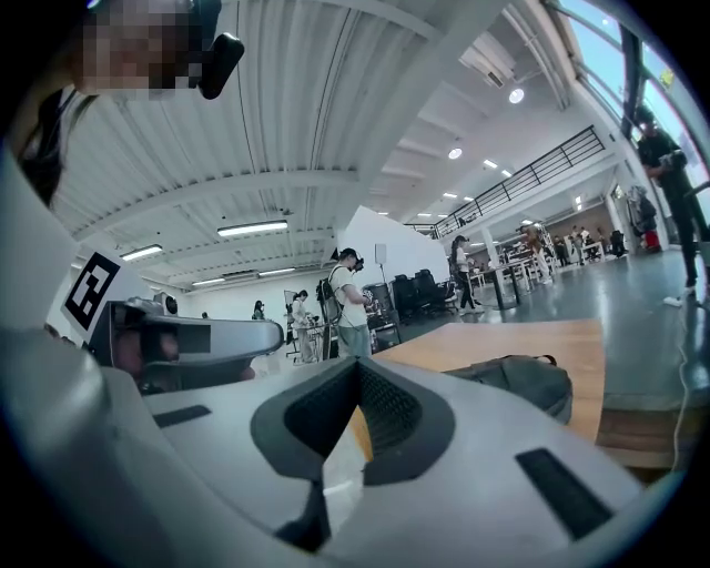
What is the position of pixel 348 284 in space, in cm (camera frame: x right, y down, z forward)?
(-9.5, 7.8, 165.2)

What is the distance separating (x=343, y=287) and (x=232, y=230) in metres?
2.197

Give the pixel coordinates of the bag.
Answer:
(520, 384)

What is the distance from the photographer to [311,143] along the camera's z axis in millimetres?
1637

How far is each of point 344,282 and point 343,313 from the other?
12.15 inches

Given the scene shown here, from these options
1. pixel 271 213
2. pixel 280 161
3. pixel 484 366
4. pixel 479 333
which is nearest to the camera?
pixel 484 366

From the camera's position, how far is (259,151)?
151.3 centimetres

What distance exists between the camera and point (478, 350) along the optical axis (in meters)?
0.670

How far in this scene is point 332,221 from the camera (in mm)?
3722

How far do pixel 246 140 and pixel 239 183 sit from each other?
0.605 meters

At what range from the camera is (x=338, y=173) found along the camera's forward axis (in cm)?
218.7

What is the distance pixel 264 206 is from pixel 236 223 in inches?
31.02

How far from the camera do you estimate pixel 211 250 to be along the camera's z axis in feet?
10.379

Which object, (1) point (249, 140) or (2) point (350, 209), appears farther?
(2) point (350, 209)

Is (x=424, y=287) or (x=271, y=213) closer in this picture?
(x=271, y=213)

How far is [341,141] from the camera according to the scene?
169.9 cm

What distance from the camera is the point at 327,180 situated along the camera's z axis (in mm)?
2126

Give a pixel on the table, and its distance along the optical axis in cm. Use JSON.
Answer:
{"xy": [500, 345], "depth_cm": 61.5}

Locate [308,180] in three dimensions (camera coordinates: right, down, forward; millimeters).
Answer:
(-673, -1311, 2041)
